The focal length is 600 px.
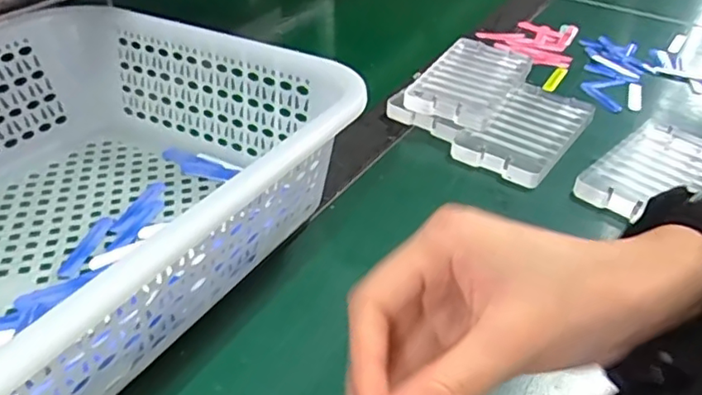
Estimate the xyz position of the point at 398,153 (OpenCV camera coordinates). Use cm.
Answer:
(3.6, -3.2, 43.5)

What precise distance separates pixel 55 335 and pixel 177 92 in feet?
0.803

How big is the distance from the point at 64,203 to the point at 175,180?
0.067m

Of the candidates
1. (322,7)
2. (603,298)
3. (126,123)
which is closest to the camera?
(603,298)

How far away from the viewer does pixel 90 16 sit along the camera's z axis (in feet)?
1.403

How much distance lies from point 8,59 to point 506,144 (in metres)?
0.340

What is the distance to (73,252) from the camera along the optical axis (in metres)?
0.349

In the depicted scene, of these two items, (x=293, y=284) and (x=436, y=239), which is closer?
(x=436, y=239)

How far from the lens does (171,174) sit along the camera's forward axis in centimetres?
41.1

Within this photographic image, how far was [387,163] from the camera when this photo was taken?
422mm

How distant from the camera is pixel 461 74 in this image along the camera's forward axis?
476mm

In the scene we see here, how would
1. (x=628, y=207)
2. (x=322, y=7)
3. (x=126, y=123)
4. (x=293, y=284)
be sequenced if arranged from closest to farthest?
(x=293, y=284) < (x=628, y=207) < (x=126, y=123) < (x=322, y=7)

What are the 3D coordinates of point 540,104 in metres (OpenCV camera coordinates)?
(0.148, -0.073, 0.461)

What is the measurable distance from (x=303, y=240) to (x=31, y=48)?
9.31 inches

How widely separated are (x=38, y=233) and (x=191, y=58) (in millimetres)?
144

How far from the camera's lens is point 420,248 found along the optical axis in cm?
18.7

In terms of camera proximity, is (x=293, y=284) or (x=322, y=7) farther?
(x=322, y=7)

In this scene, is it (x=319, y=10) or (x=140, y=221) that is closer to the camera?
(x=140, y=221)

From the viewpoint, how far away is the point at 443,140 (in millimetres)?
444

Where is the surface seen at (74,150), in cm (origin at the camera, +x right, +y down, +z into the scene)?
(-19.5, -3.2, 43.9)

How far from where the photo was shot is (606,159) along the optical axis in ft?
1.339

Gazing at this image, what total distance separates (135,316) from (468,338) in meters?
0.139

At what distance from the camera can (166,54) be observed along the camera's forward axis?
0.419m
